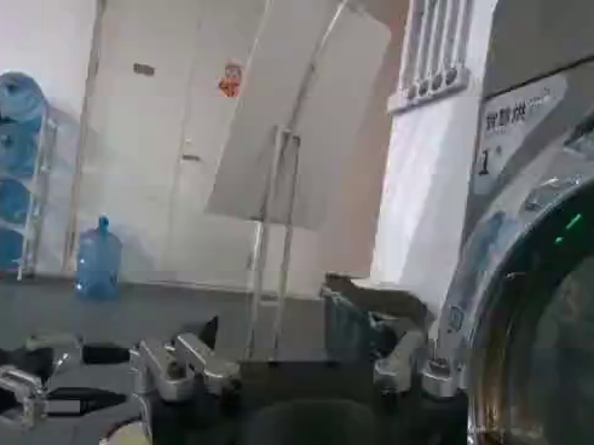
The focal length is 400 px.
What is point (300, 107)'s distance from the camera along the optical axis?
152.7 centimetres

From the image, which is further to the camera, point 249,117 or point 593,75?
point 249,117

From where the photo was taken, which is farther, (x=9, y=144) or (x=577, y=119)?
(x=9, y=144)

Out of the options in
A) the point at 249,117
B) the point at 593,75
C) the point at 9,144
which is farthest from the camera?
the point at 9,144

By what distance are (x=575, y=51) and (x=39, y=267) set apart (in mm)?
3213

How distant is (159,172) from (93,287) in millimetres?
986

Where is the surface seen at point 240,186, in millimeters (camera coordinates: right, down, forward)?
(-215, -133, 1503)

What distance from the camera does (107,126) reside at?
292.0 cm

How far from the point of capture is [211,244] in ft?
10.222

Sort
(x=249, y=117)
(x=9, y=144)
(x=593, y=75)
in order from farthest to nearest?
(x=9, y=144)
(x=249, y=117)
(x=593, y=75)

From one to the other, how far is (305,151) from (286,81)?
27.7 centimetres

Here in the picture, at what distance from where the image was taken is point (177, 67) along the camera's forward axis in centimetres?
308.0

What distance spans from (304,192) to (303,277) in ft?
4.548

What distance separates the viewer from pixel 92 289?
250.0 cm

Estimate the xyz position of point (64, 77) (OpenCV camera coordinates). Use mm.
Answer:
(-1700, -1056, 2848)

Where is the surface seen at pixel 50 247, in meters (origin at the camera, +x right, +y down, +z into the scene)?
(-1.782, 0.178, 2.788)

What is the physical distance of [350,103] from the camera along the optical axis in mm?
1628

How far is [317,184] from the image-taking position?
1.666m

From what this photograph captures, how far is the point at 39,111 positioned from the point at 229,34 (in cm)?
153.1

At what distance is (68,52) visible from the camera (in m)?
2.858

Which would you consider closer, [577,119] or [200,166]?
[577,119]

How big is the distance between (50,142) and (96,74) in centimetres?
60.5

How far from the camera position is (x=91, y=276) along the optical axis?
2504 mm
